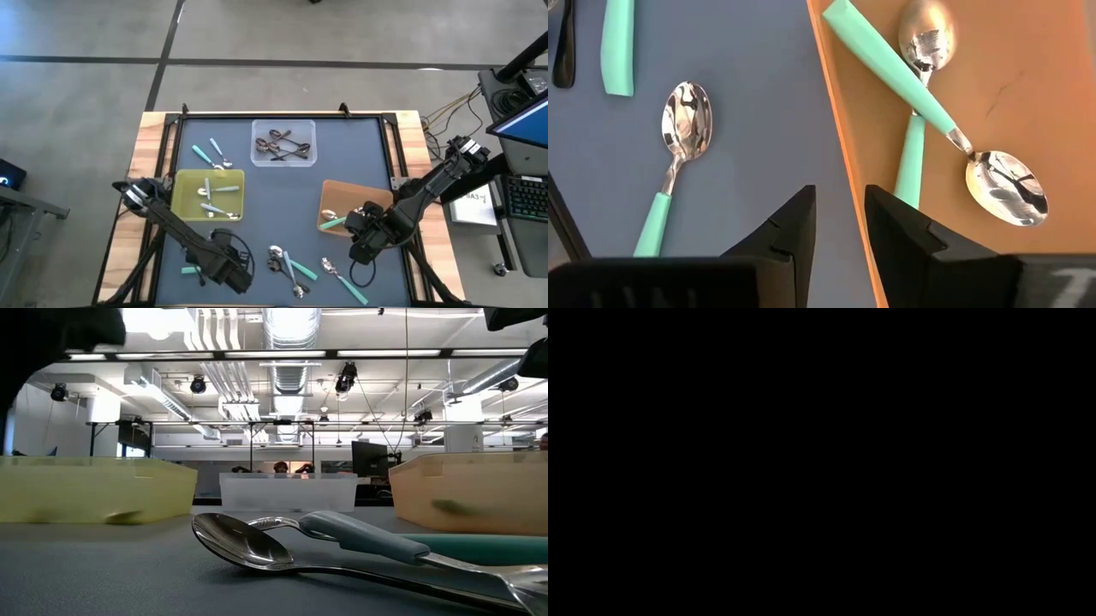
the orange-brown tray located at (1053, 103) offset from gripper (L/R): Right: 14.9 cm.
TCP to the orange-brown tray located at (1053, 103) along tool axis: 9.5 cm.
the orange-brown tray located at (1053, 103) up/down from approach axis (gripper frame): Up: 2.2 cm.
